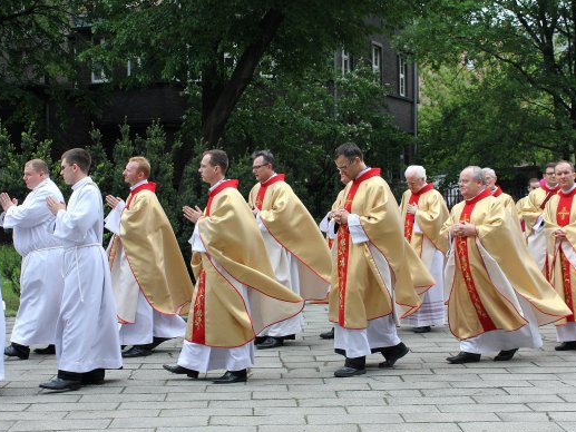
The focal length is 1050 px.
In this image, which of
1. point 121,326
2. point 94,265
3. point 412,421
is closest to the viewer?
point 412,421

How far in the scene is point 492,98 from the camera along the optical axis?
31.0 metres

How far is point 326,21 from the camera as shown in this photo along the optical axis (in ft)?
69.1

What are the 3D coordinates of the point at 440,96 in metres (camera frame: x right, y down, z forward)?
(7.88, -6.18, 54.28)

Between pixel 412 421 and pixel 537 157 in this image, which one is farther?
pixel 537 157

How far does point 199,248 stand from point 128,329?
2278 millimetres

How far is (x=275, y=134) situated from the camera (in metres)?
27.0

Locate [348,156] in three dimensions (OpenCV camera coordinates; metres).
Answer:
(0.53, -0.53, 9.36)

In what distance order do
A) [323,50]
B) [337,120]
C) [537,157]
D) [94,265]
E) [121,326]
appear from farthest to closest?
[537,157] > [337,120] > [323,50] > [121,326] > [94,265]

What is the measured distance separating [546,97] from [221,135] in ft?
49.4

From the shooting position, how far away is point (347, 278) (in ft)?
30.2

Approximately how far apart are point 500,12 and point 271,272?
23253 mm

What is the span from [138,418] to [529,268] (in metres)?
4.51

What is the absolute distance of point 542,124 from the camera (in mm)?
30543

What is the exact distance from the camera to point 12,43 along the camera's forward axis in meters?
29.5

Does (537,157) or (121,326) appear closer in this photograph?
(121,326)

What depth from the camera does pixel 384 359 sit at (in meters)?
9.89

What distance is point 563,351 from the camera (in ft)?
35.0

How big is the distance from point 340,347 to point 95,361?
211 cm

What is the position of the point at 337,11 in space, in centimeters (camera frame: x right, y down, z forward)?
(97, -403, 2079)

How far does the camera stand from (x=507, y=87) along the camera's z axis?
99.3 ft

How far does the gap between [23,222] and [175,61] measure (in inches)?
477

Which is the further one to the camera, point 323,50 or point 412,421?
point 323,50
